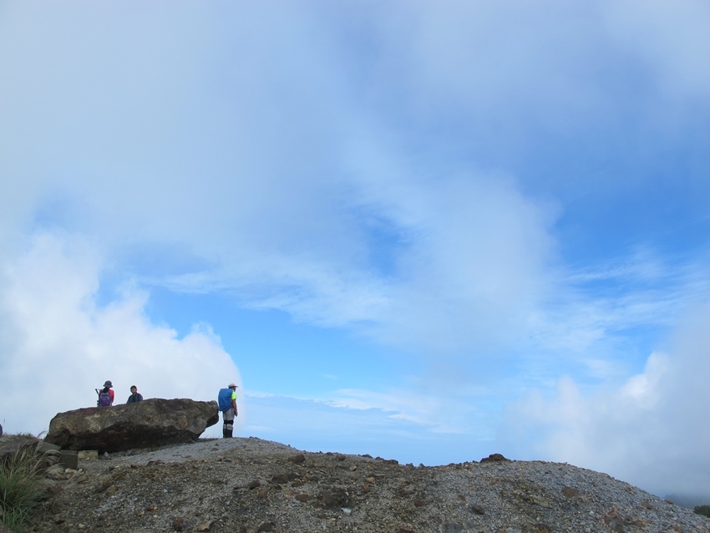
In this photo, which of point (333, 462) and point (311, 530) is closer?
point (311, 530)

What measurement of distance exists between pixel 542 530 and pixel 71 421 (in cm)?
1340

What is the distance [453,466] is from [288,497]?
4754 millimetres

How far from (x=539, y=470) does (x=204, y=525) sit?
7.25m

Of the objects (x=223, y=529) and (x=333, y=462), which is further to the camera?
(x=333, y=462)

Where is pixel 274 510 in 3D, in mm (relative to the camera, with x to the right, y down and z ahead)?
(-1415, 4273, 10930)

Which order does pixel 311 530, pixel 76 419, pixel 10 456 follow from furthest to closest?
pixel 76 419 → pixel 10 456 → pixel 311 530

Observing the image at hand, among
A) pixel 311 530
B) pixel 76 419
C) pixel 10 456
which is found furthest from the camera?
pixel 76 419

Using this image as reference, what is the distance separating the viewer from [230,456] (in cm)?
1525

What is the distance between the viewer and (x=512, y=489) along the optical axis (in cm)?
1236

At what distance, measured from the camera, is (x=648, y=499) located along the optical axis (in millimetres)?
13352

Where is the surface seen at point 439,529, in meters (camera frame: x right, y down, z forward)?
(1.46, 4.52, 10.72)

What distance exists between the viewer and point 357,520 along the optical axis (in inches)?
426

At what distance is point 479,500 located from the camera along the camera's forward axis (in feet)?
38.7

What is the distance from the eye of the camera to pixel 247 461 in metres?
14.2

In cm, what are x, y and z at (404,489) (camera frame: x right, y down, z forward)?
(98, 437, 1222)

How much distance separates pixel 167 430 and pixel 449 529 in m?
10.8

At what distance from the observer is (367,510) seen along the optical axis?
1118cm

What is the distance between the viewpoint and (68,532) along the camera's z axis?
420 inches

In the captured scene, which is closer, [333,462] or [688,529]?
[688,529]

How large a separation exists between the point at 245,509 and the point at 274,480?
128 cm

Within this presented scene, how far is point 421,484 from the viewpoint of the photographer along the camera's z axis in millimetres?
12523

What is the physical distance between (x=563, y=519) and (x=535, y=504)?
59cm
